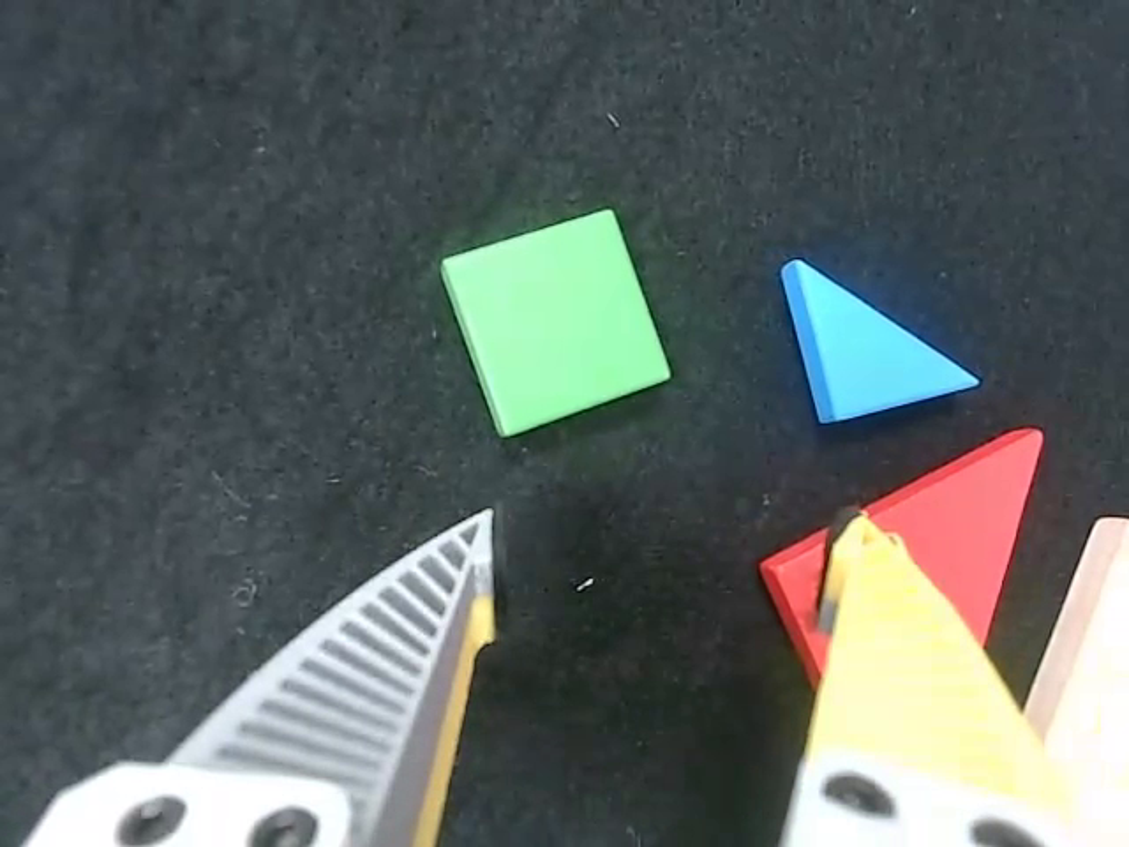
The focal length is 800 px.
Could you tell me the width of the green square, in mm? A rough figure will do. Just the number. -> 35
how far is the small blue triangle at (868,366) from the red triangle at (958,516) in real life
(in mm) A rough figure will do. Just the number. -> 35
